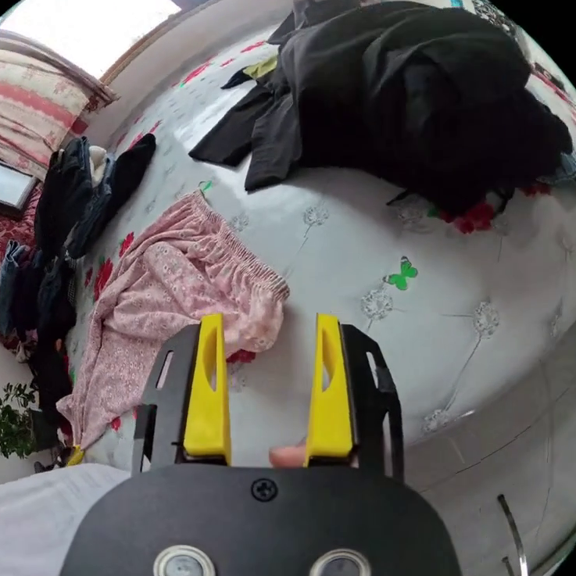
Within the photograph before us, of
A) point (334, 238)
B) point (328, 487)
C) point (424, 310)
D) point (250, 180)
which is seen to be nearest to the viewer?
point (328, 487)

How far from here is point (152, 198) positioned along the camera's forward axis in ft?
1.667

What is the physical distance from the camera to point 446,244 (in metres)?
0.217

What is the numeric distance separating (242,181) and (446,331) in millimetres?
374

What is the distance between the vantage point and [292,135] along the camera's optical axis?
303 millimetres

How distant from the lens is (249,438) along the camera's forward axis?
0.235 m

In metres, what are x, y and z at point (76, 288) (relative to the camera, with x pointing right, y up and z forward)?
(-0.893, 0.037, 0.663)

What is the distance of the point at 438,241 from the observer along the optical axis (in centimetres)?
22.1

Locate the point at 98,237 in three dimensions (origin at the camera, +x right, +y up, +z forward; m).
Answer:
(-0.735, 0.230, 0.655)

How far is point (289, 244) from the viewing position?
291 mm

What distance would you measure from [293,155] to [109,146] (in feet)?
5.590

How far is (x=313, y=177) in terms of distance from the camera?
0.307 m

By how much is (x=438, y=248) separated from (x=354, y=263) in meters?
0.101

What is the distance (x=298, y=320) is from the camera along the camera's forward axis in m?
0.257

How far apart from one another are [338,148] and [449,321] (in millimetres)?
237

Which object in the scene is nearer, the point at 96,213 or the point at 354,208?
the point at 354,208

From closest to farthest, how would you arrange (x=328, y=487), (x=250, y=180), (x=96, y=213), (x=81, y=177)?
1. (x=328, y=487)
2. (x=250, y=180)
3. (x=81, y=177)
4. (x=96, y=213)

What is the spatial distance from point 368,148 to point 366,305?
0.183m

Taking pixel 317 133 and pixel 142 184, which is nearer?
pixel 317 133

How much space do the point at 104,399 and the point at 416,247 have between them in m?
0.713

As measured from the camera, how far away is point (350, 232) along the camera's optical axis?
264 millimetres

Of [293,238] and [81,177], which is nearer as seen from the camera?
[293,238]

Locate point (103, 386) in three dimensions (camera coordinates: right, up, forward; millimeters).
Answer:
(-473, -241, 395)
